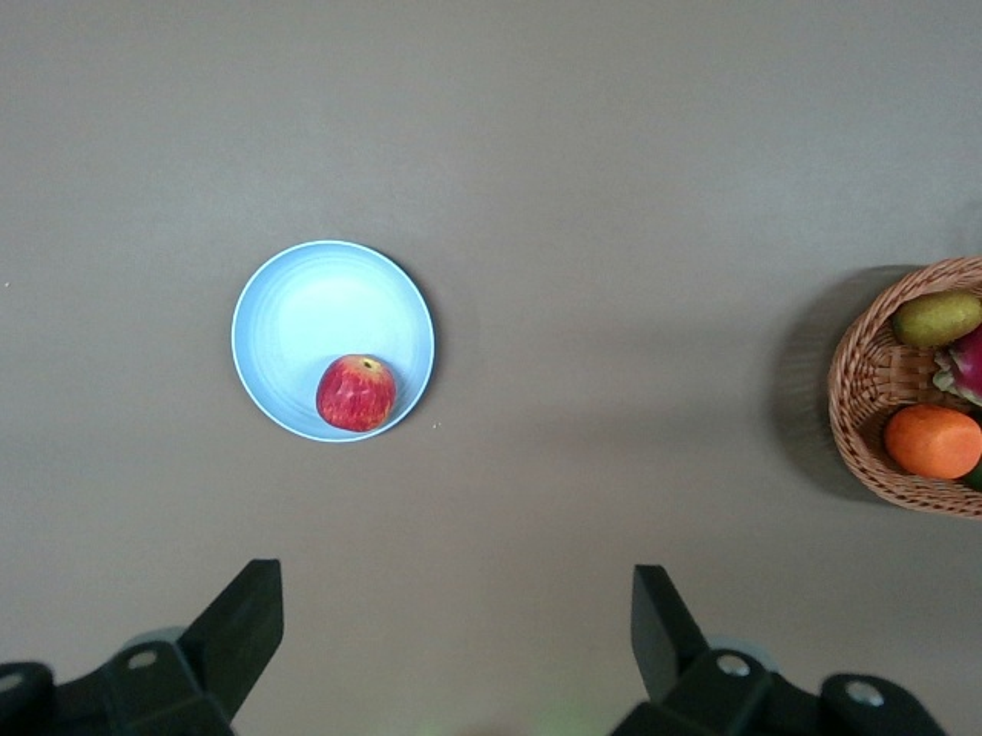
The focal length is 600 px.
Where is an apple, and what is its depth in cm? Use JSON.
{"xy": [356, 390], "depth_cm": 54.8}
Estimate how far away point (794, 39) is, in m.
0.552
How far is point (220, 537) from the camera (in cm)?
64.1
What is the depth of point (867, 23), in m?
0.550
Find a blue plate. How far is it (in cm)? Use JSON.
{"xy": [326, 299], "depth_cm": 59.0}
